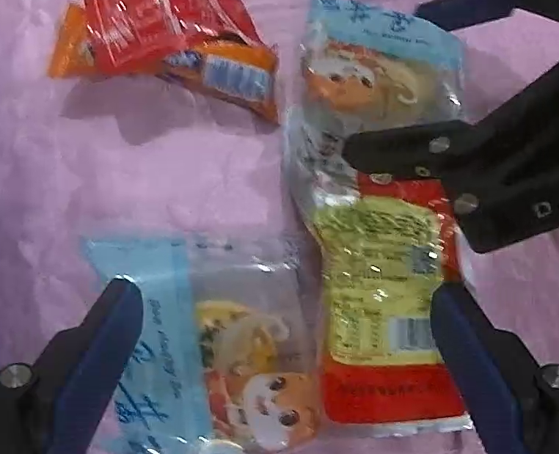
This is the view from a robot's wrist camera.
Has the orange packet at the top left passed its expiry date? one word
Unknown
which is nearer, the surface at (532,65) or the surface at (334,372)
surface at (334,372)
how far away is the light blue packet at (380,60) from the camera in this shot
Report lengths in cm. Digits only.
17.4
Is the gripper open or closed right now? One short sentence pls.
The gripper is open.
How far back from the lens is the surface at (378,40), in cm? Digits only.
17.8
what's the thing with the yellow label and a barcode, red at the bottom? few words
A plastic snack-style packet
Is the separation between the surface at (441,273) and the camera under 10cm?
no
